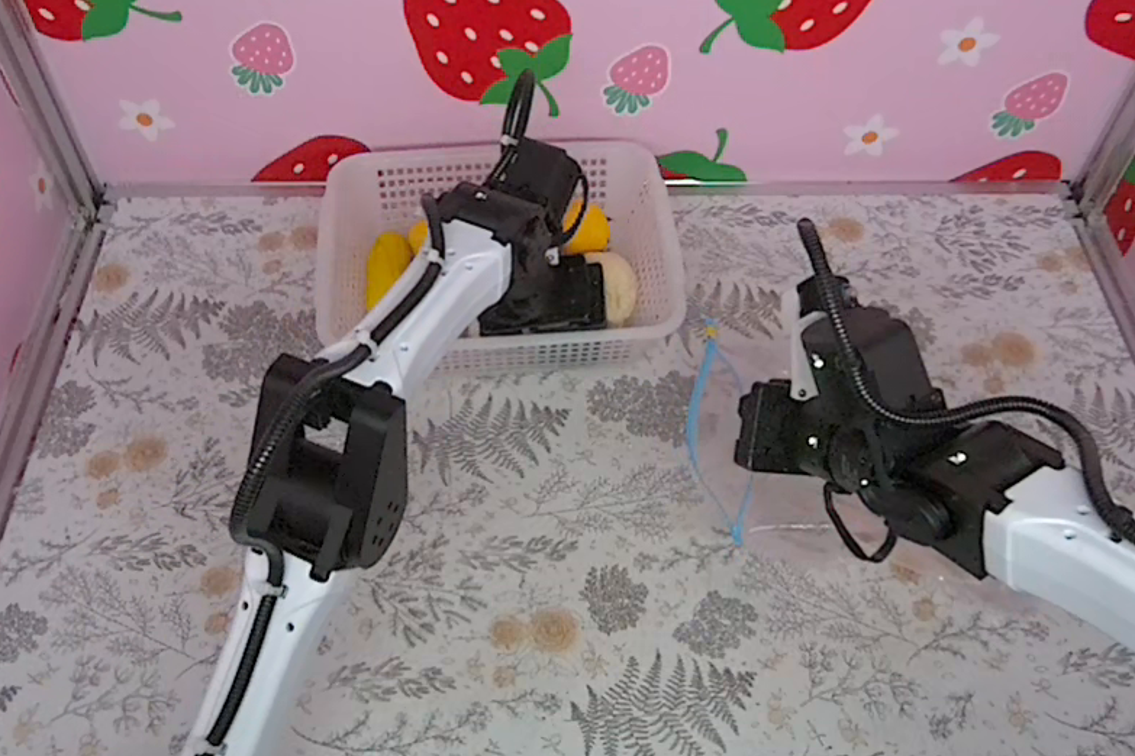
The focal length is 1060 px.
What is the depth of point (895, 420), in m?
0.644
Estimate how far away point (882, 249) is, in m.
1.190
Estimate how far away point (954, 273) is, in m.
1.167
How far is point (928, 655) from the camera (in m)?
0.893
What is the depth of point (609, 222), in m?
1.154
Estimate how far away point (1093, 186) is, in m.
1.251
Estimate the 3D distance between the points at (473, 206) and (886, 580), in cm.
49.6
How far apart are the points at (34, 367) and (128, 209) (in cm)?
21.1
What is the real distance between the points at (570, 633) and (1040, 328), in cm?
60.4
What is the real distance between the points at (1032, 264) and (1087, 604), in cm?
71.3
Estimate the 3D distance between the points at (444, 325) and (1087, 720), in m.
0.620
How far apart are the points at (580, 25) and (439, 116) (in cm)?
18.9
